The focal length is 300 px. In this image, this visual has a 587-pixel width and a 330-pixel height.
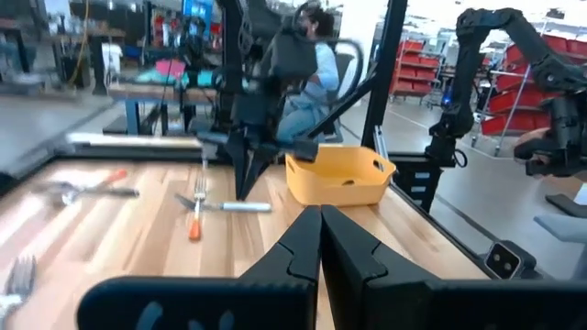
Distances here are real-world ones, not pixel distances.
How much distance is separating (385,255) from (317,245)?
0.053 feet

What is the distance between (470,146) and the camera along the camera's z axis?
4.087 meters

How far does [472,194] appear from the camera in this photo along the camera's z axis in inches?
111.66

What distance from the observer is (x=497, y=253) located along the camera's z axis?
1.366 ft

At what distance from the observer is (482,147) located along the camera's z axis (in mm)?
3963

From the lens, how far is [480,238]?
2.121 m

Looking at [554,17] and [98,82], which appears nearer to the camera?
[554,17]

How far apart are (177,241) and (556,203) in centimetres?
363.3

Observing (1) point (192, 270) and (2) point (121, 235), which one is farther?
(2) point (121, 235)

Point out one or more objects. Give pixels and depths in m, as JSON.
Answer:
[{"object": "yellow bin", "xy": [339, 174], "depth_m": 0.687}]

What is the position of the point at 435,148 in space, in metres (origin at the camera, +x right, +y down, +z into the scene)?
(0.405, -0.054, 0.859)

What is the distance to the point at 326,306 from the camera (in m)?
0.348

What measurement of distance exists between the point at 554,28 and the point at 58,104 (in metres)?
6.741

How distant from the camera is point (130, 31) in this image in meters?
4.289

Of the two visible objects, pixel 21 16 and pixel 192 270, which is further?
pixel 21 16

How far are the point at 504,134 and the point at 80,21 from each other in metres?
5.996

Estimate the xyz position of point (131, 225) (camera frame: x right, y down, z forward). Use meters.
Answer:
(-0.250, 0.089, 0.451)

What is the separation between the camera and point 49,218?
1.461 feet
